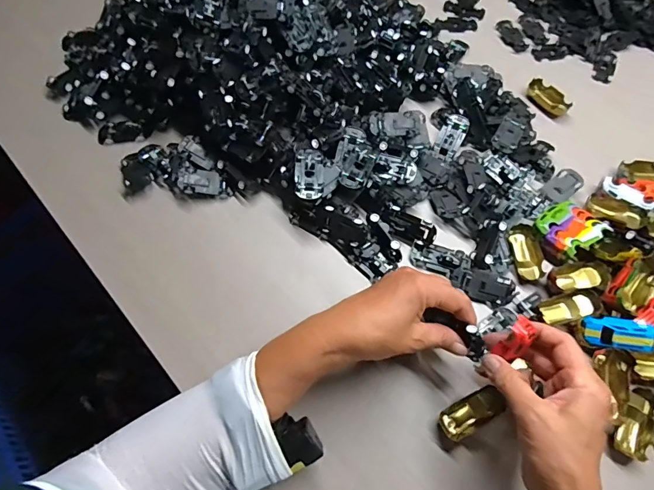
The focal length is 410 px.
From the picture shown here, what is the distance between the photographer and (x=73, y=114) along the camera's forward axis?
57.6cm

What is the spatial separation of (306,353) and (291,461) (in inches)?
3.60

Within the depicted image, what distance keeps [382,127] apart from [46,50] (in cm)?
70.3

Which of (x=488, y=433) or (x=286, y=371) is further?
(x=488, y=433)

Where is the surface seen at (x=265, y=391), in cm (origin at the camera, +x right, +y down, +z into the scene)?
(-4.8, 11.6, 32.8)

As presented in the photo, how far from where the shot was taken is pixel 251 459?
1.070 ft

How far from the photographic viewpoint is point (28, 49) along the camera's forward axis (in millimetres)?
802

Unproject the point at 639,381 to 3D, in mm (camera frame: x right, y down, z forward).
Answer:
(308, 134, 384)

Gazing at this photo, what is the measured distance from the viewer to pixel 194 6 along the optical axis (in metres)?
0.498

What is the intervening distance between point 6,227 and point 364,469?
101.2 cm

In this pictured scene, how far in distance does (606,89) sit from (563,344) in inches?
17.84

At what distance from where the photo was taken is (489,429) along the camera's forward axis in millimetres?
376

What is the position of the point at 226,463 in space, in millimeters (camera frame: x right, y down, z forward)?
(-78, 172, 328)

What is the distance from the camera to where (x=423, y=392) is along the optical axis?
1.315ft

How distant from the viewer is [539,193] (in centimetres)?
47.5

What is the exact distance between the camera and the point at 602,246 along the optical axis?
0.442 metres

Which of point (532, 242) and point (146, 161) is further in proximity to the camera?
point (146, 161)

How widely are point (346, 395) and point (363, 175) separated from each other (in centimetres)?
23.1

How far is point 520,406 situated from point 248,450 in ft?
0.690

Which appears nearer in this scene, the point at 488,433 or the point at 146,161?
the point at 488,433

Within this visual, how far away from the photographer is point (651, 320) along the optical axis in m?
0.390

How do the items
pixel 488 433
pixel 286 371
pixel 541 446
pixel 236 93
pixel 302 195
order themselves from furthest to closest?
pixel 236 93 → pixel 302 195 → pixel 488 433 → pixel 286 371 → pixel 541 446

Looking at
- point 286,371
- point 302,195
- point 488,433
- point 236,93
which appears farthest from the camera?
point 236,93
